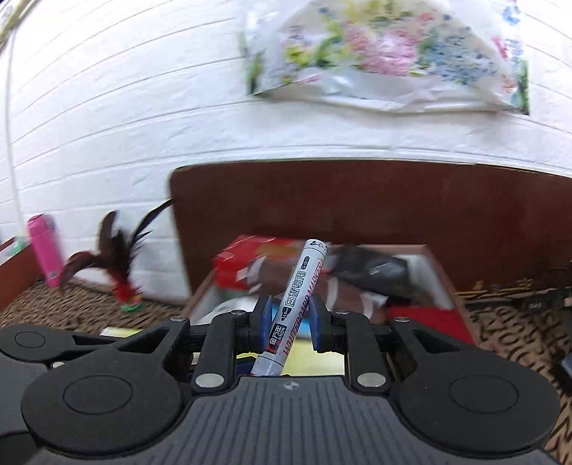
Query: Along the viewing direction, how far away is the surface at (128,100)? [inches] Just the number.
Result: 16.1
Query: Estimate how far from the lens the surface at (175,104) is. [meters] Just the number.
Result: 0.404
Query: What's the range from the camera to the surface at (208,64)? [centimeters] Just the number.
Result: 37.2
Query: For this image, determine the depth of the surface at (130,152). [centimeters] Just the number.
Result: 44.6
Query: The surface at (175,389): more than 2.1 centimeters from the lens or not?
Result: yep
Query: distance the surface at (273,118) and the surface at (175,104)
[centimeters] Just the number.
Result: 17.4
